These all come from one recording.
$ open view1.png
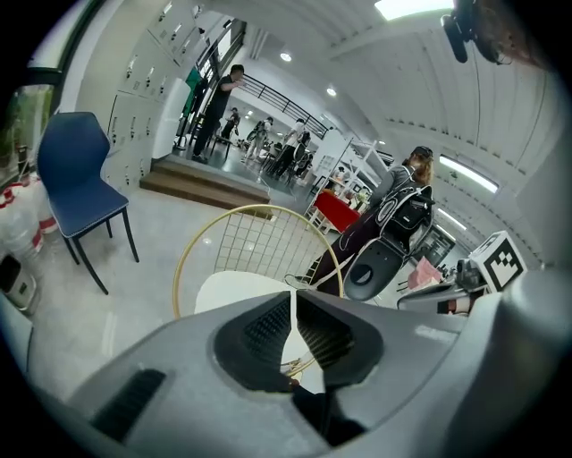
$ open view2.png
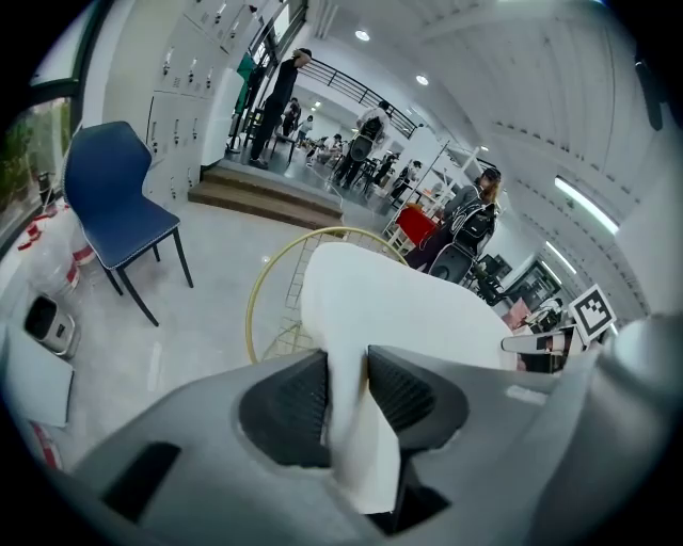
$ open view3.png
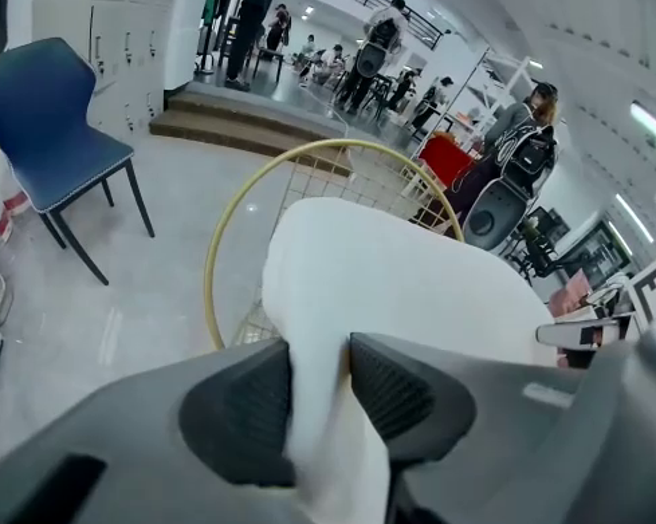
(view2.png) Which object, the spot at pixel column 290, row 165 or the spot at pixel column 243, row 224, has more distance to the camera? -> The spot at pixel column 290, row 165.
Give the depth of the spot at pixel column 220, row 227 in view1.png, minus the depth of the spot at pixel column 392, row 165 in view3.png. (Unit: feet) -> -3.6 feet.
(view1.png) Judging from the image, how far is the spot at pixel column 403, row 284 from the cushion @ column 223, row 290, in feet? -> 12.3 feet.
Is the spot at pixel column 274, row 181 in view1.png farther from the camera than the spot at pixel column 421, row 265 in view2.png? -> Yes.
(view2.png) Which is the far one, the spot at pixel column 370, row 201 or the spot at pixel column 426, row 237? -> The spot at pixel column 370, row 201.
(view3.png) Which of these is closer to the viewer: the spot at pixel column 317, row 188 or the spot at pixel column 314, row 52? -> The spot at pixel column 317, row 188.
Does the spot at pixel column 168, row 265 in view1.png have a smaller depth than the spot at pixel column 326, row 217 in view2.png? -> Yes.
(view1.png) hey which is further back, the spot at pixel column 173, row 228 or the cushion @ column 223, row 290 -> The spot at pixel column 173, row 228.
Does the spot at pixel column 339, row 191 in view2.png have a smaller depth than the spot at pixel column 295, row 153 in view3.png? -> No.
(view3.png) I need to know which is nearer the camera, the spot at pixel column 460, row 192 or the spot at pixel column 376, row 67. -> The spot at pixel column 460, row 192.
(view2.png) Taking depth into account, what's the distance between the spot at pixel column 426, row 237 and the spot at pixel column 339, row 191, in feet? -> 5.7 feet.
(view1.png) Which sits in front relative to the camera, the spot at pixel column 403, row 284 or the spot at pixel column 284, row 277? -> The spot at pixel column 284, row 277.
